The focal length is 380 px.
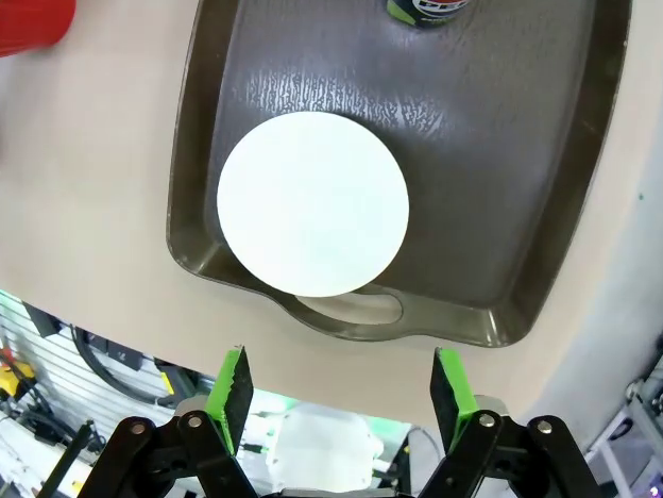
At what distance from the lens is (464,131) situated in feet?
0.80

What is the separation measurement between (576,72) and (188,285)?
0.35 m

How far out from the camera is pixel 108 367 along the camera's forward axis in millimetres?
571

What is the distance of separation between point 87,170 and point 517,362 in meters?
0.42

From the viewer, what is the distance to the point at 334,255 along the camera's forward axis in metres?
0.23

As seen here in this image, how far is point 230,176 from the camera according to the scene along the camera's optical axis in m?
0.22

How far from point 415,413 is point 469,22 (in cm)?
33.7

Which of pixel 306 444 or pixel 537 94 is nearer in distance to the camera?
pixel 537 94

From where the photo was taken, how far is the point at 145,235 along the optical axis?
1.003 feet

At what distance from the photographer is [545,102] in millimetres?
227

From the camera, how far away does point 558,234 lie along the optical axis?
0.25 meters

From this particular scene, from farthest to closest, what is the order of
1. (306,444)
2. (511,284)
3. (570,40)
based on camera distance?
(306,444), (511,284), (570,40)

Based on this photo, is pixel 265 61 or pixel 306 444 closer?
pixel 265 61

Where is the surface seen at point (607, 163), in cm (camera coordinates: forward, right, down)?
(24.1, 21.5, -6.8)

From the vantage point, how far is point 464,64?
0.745ft

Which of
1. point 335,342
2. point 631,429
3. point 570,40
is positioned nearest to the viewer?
point 570,40

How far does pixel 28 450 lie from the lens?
2.194ft

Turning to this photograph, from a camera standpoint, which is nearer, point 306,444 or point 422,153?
point 422,153

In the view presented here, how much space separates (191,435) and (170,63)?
263 mm

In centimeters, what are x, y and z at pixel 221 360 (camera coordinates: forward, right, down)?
(34.6, -10.5, 10.5)

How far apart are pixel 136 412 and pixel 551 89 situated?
0.77 m

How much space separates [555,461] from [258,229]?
0.20 meters

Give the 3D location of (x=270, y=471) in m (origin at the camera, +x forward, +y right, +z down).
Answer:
(0.461, -0.084, 0.303)
